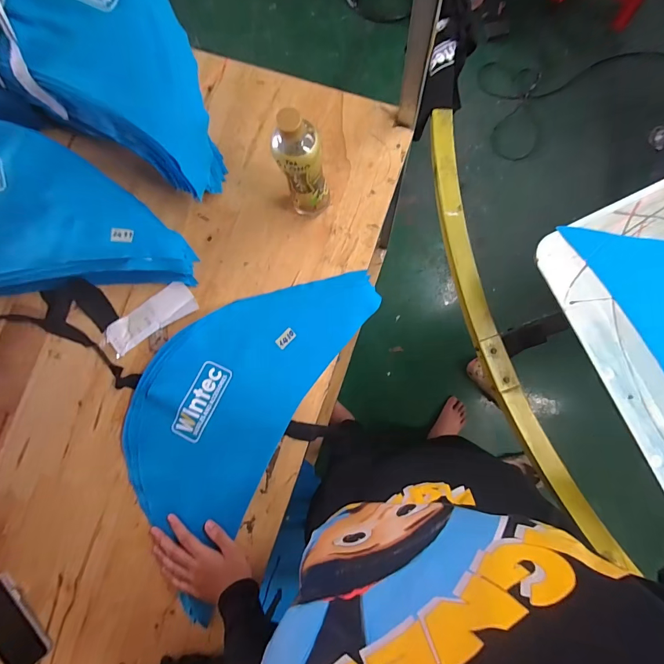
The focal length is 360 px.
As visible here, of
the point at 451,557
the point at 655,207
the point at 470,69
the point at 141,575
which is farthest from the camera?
the point at 470,69

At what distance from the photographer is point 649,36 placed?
1.205m

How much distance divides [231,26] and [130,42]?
1408 millimetres

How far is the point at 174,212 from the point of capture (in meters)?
0.639

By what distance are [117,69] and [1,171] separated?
24.9cm

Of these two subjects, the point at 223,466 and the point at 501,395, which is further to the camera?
the point at 501,395

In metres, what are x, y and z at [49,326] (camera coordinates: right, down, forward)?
(-0.483, -0.011, 0.635)

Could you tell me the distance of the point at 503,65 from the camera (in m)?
1.395

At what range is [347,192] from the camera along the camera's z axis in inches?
24.32

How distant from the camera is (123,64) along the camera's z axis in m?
0.485

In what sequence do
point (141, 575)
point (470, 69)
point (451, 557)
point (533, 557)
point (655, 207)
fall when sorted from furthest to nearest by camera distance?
point (470, 69), point (141, 575), point (655, 207), point (451, 557), point (533, 557)

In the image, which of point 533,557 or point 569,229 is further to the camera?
point 569,229

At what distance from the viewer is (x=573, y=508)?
0.654 metres

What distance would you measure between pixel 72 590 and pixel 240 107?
848mm

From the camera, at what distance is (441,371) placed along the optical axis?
1.360m

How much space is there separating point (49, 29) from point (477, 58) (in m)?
1.513

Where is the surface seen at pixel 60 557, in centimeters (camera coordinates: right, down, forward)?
(-43.3, 35.9, 60.8)

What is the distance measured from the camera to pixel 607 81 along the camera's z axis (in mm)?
1333

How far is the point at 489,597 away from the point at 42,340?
2.417ft

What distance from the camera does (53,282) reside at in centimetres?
62.8

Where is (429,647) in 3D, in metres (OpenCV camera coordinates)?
(0.052, 0.165, 0.195)

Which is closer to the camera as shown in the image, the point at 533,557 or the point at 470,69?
the point at 533,557

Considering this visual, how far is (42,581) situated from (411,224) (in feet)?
4.466
